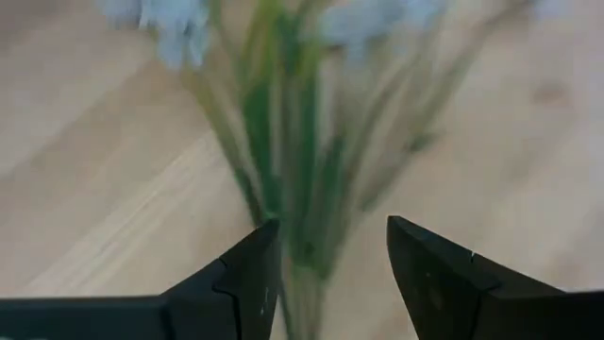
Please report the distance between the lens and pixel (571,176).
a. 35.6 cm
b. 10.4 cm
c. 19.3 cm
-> c
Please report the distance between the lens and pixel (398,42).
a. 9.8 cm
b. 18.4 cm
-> b
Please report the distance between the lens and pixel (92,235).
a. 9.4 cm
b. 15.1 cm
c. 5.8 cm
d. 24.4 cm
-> b
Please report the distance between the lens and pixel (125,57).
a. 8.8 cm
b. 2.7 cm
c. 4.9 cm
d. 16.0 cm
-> d
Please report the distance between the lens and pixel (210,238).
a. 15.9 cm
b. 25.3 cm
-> a
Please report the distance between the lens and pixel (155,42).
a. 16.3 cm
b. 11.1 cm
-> a
